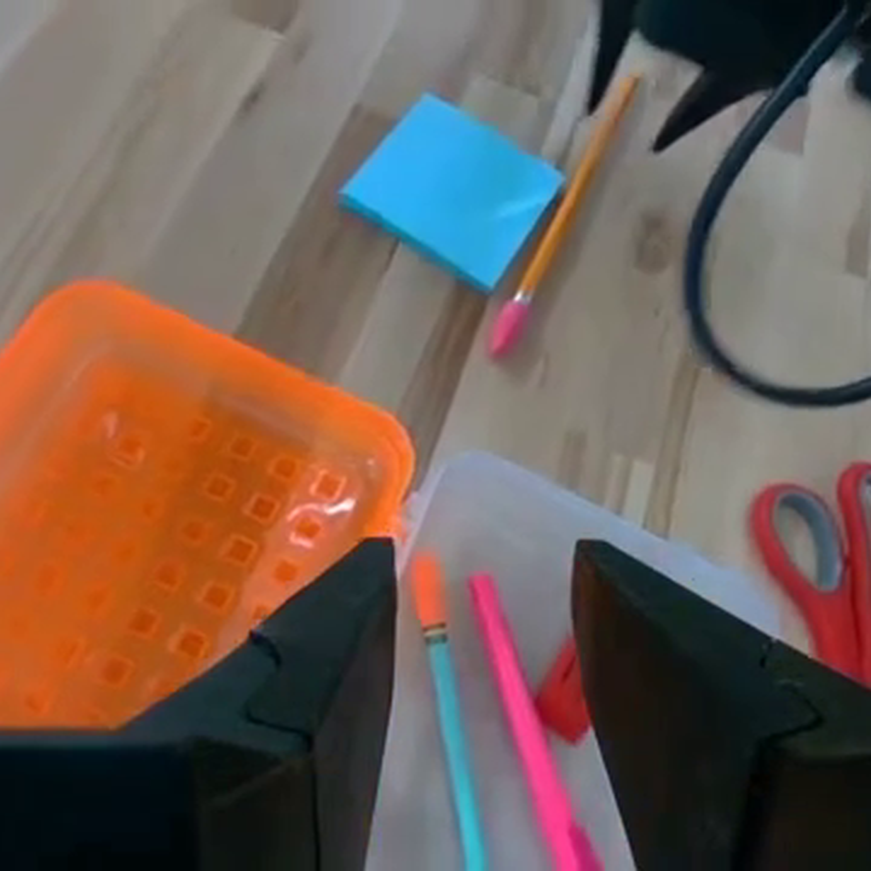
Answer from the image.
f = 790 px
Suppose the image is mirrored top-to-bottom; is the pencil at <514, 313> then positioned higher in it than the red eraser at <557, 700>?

no

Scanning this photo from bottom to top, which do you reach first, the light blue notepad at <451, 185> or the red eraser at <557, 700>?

the red eraser

